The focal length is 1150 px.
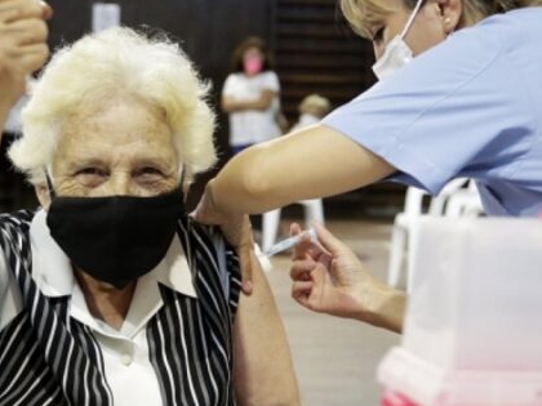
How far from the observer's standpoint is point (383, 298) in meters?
1.75

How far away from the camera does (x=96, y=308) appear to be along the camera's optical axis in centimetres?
171

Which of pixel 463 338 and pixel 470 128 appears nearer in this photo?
pixel 463 338

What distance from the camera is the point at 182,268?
175 cm

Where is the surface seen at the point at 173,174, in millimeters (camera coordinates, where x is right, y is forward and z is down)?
(-150, 1761, -44)

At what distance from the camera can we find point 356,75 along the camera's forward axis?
1248cm

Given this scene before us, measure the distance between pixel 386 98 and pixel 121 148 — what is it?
460mm

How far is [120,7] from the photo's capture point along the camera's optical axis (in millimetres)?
11763

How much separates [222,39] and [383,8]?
34.4ft

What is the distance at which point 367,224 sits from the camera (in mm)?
11354

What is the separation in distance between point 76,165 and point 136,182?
0.09 m

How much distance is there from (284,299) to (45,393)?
18.7 ft

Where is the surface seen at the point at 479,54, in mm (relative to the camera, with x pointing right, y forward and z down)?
(255, 1420, -181)

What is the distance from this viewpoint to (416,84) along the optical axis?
1.41 m

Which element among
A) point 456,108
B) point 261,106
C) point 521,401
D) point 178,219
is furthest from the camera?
point 261,106

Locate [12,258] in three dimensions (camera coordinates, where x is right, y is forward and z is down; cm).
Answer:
(-37, 164, 8)

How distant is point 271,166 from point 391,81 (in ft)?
0.61

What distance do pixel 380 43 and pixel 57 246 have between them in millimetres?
572

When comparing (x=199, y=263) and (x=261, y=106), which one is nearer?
(x=199, y=263)

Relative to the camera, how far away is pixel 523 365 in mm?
879

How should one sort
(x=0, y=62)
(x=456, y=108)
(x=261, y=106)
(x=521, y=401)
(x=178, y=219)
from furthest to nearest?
(x=261, y=106), (x=178, y=219), (x=456, y=108), (x=0, y=62), (x=521, y=401)

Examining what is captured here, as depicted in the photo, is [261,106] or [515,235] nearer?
[515,235]

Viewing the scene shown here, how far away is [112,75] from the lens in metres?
1.72
